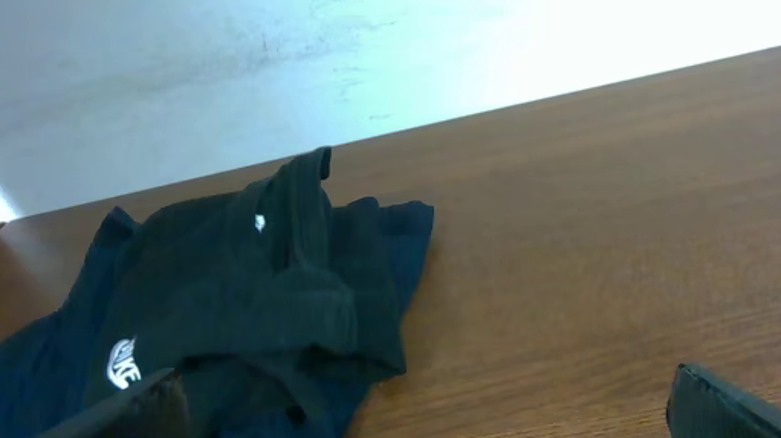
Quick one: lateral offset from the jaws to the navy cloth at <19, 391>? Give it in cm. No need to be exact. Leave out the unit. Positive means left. 26
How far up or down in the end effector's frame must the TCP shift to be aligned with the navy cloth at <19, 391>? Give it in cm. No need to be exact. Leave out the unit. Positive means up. -17
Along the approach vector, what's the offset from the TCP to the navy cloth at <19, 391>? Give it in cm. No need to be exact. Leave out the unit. 16
